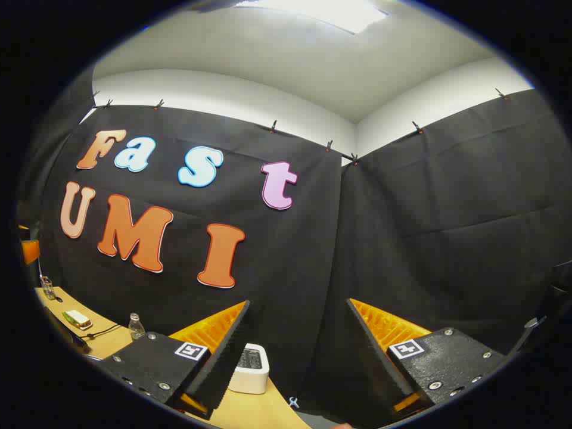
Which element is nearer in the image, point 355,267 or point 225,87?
point 355,267

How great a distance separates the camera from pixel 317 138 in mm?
1802

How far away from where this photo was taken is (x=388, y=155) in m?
0.846

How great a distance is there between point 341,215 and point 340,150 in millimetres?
1186

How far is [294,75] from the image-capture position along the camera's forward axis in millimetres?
1515

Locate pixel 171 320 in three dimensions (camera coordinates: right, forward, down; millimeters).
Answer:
(-524, 612, 528)

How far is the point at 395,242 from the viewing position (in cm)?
67.3

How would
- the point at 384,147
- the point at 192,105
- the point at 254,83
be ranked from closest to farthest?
the point at 384,147, the point at 192,105, the point at 254,83

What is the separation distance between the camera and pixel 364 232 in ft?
2.811

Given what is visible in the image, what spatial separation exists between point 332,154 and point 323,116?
117.1cm

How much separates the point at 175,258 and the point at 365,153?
6.021 feet

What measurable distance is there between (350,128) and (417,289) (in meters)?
2.118

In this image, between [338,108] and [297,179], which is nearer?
[297,179]

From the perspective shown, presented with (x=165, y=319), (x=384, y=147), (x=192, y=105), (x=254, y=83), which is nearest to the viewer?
(x=165, y=319)

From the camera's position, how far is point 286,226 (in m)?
0.884

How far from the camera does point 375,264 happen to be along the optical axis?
728 mm

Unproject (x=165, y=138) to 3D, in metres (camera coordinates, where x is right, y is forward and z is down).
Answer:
(-0.613, 0.757, -0.435)

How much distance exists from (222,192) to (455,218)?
0.908m

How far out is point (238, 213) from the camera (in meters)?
0.805

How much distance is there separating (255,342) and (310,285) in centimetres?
42.3

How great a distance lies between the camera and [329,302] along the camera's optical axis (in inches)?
33.45

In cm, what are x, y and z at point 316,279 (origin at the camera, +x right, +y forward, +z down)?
(14.7, 87.4, 36.2)
